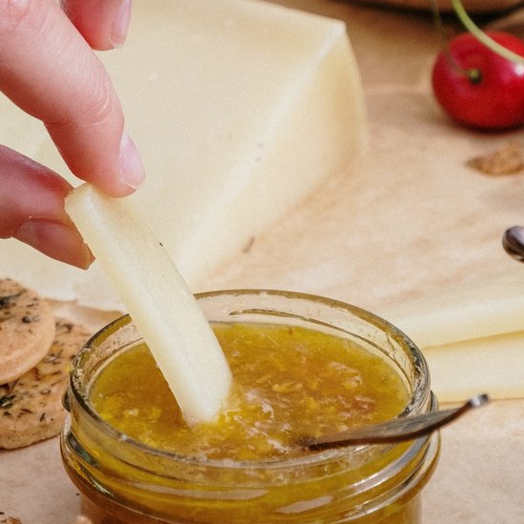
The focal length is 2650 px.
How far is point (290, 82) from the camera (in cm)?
58.0
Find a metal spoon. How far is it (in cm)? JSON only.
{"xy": [392, 427], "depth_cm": 44.6}
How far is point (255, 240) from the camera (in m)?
0.570
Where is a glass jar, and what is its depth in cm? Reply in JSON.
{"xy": [265, 499], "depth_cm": 44.3}
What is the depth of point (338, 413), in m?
0.461
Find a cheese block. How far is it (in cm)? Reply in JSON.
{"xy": [188, 125], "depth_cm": 57.6}
